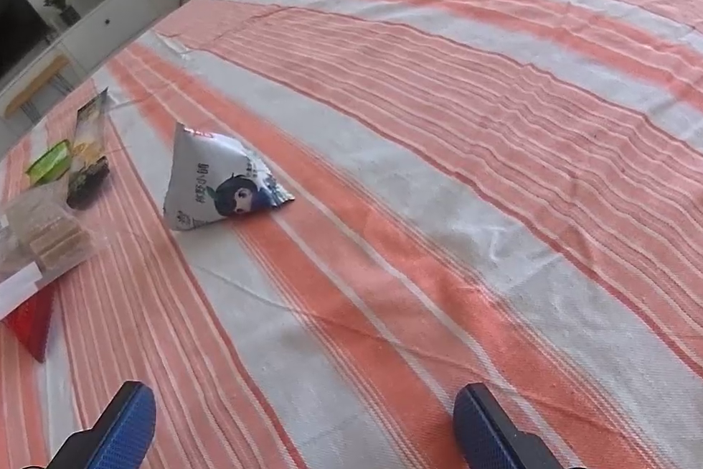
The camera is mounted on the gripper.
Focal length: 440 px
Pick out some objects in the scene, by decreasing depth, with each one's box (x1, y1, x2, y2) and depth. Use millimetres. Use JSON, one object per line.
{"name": "green package", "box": [25, 140, 72, 186], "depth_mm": 369}
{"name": "clear plastic bag", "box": [66, 89, 111, 210], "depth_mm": 299}
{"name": "red triangular packet", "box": [3, 282, 55, 363], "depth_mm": 224}

